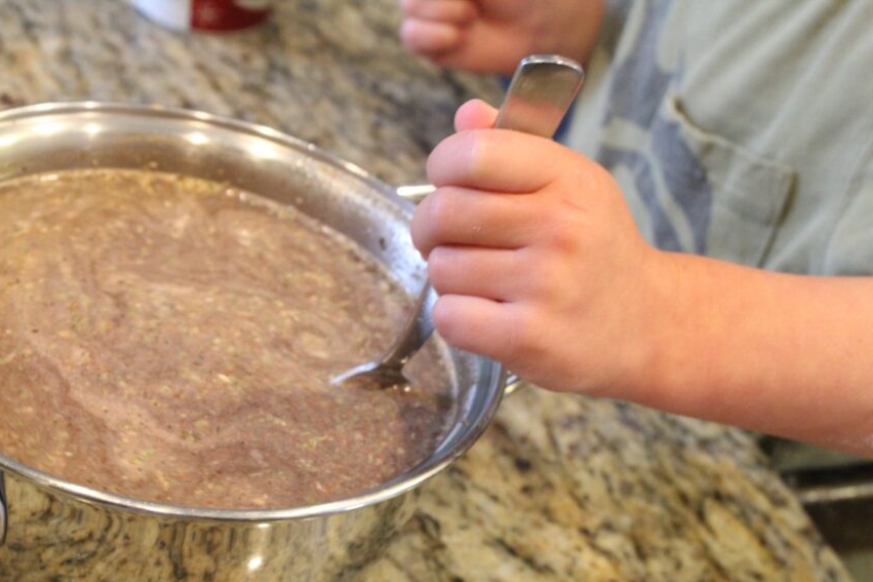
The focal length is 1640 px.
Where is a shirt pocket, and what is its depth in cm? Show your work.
Position in the image: (721, 185)
Endpoints: (660, 105), (769, 248)
Size in pixels = √((769 - 660)² + (248 - 105)²) = 180 px
Actual size ≈ 8.8 cm
Distance = focal length · actual size / size in pixels = 1640 · 8.8 / 180 = 80.2 cm
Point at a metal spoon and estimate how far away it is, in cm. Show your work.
Position in the image: (516, 113)
Endpoints: (371, 384), (560, 55)
Size in pixels = √((560 - 371)² + (384 - 55)²) = 379 px
Actual size ≈ 12.6 cm
Distance = focal length · actual size / size in pixels = 1640 · 12.6 / 379 = 54.5 cm
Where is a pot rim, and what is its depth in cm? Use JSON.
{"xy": [44, 478], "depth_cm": 48.6}
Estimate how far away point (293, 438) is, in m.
0.585
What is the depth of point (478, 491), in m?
0.692
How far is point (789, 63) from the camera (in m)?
0.757
